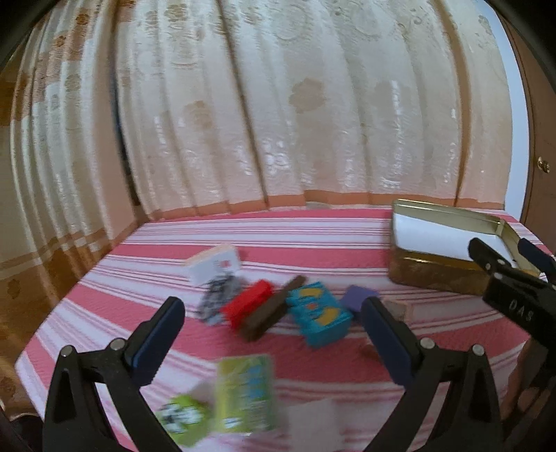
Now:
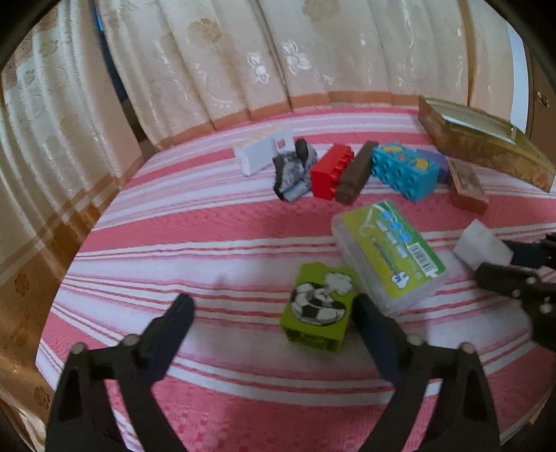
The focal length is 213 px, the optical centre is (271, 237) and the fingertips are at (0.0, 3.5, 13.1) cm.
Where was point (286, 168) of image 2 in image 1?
[212, 297]
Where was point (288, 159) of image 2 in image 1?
[217, 287]
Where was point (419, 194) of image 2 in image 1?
[319, 345]
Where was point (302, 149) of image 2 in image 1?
[227, 283]
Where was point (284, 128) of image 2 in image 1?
[228, 250]
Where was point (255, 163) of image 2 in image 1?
[200, 278]
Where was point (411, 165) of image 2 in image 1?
[313, 318]
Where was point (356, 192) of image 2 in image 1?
[259, 333]
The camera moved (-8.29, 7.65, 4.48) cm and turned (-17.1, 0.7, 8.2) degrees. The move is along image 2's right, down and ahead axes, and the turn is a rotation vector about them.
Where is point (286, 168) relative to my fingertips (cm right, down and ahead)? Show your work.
In image 1: (212, 297)
Lens distortion: too large to triangulate
Depth: about 19.4 cm
Right of the camera: about 1.4 cm
Down from the camera: about -6.6 cm
Offset = (right, down, depth) - fingertips = (1.4, -6.6, 19.4) - (0.0, 3.5, 13.1) = (1.4, -10.1, 6.3) cm
Between the fingers? no
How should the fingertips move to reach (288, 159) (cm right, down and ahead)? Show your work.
In image 1: (217, 287)
Lens distortion: too large to triangulate
Depth: about 20.5 cm
Right of the camera: about 1.7 cm
Down from the camera: about -8.0 cm
Offset = (right, down, depth) - fingertips = (1.7, -8.0, 20.5) - (0.0, 3.5, 13.1) = (1.7, -11.5, 7.4) cm
Between the fingers? no
